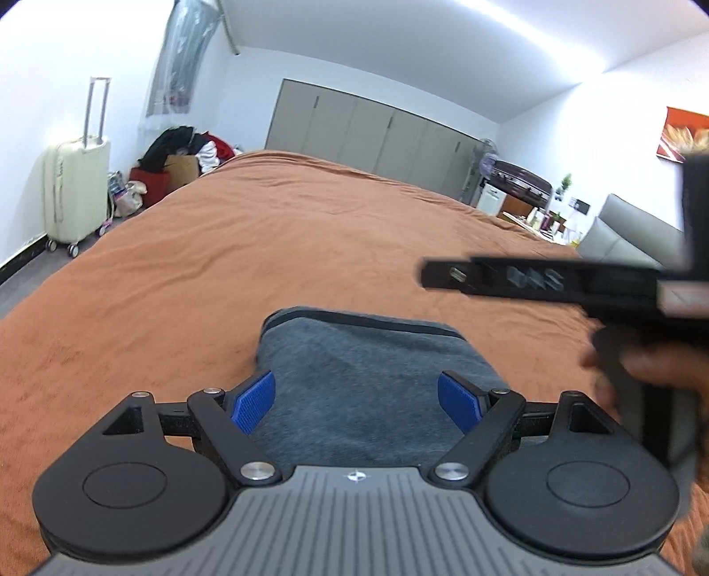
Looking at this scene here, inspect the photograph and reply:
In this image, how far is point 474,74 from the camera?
269.1cm

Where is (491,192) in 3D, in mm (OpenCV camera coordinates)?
(1220, -936, 2721)

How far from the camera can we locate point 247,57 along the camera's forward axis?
2.975 m

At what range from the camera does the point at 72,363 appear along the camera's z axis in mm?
230

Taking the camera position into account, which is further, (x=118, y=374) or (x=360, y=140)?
(x=360, y=140)

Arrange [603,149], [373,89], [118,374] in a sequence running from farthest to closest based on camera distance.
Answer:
[373,89], [603,149], [118,374]

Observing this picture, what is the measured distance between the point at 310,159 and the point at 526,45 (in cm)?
231.9

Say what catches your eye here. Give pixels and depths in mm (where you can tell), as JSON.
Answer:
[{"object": "brown bed", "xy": [310, 231], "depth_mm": 702}, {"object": "cream suitcase", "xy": [75, 195]}, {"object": "grey pants", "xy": [364, 381]}]

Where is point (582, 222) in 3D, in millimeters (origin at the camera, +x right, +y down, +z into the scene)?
(1726, -567, 2063)

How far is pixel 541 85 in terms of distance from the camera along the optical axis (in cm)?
243.0

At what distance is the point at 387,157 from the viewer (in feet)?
11.948

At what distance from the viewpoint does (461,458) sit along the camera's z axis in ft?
0.217

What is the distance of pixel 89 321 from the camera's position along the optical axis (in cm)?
28.1

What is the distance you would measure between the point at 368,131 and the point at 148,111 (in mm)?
2421

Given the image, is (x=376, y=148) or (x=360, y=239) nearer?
(x=360, y=239)

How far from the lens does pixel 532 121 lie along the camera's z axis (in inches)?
111.98

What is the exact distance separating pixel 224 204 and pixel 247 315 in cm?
40.3

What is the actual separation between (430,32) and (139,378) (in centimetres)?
326.2
